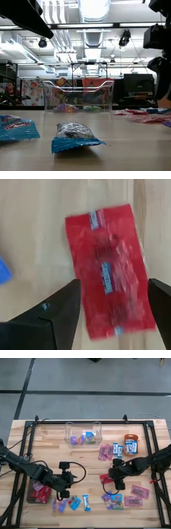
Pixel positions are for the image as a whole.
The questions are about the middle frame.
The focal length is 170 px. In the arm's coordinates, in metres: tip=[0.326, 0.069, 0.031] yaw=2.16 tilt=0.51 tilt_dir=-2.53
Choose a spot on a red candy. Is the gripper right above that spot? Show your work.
Red candy: pixel (109, 271)
Where the gripper would land: (115, 287)
Gap right in the image ≈ -0.006 m
Gap up in the image ≈ 0.014 m
Image right, in the arm's axes = (cos(yaw), sin(yaw)) = (cos(2.16), sin(2.16)) = (-0.556, 0.831)
Image up, in the arm's axes = (-sin(yaw), cos(yaw)) = (-0.831, -0.556)
Move = gap right × image right + gap up × image up = -0.006 × (-0.556, 0.831) + 0.014 × (-0.831, -0.556) = (-0.008, -0.013) m
Goal = tip + move = (0.326, 0.069) + (-0.008, -0.013) = (0.318, 0.056) m
Length of the move = √((-0.008)² + (-0.013)²) = 0.015 m
Lined up (within 0.02 m)? 0.015 < 0.02, so yes
